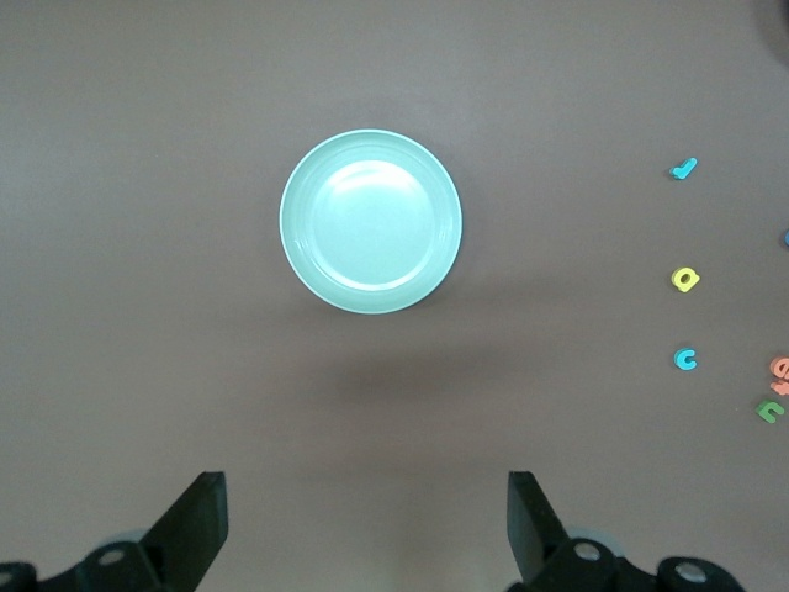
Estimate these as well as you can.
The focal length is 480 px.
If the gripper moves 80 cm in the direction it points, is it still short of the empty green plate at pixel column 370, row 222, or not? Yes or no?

no

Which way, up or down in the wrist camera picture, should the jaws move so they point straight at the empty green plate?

up

